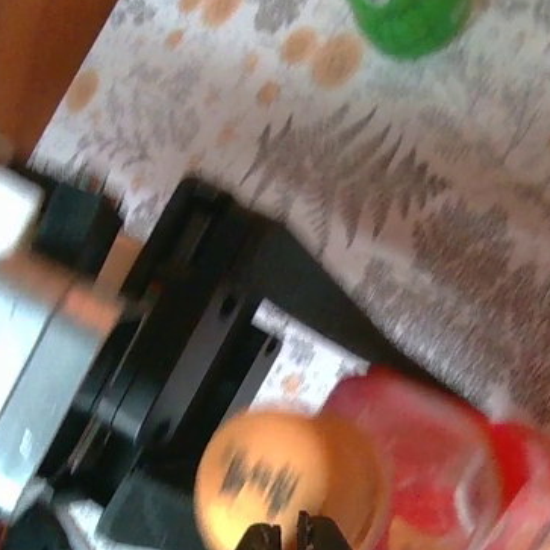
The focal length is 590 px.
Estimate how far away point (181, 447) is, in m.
0.185
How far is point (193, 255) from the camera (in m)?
0.158
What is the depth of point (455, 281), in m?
0.324
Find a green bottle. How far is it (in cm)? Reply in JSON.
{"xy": [411, 18], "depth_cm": 33.4}
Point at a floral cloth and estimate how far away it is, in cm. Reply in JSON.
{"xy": [532, 197], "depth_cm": 31.0}
